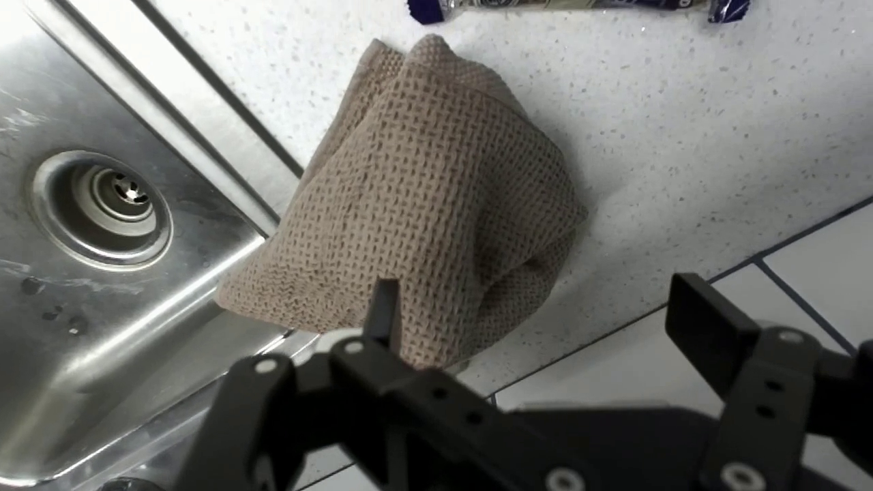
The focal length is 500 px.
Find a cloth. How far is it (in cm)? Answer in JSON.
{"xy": [437, 191], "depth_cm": 21.0}
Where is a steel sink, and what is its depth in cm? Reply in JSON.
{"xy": [41, 108], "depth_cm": 38.4}
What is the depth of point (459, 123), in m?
0.213
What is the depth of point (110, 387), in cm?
47.6
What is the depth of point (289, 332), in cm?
35.5
